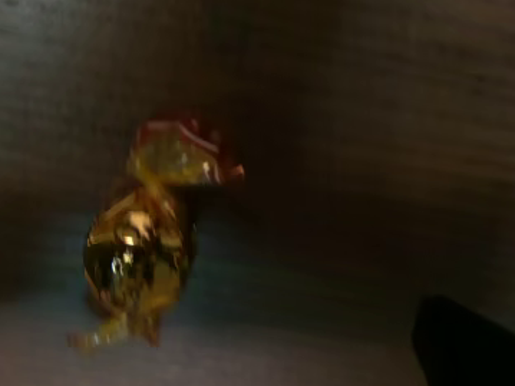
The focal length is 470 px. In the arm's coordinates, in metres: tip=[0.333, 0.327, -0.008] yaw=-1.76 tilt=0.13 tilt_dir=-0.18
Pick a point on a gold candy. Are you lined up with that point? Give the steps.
Gold candy: pixel (141, 251)
Where the gripper would land: (201, 284)
Error right in the picture ≈ -0.011 m
Error up in the picture ≈ 0.017 m
Picture right, in the arm's axes = (cos(yaw), sin(yaw)) = (cos(-1.76), sin(-1.76)) = (-0.188, -0.982)
Picture up, in the arm's axes = (-sin(yaw), cos(yaw)) = (0.982, -0.188)
Move = error right * picture right + error up * picture up = -0.011 * (-0.188, -0.982) + 0.017 * (0.982, -0.188) = (0.019, 0.008) m
Goal = tip + move = (0.333, 0.327) + (0.019, 0.008) = (0.352, 0.335) m
Length of the move = sqrt(0.019^2 + 0.008^2) = 0.021 m
Lined up (within 0.02 m)? 0.021 >= 0.02, so no
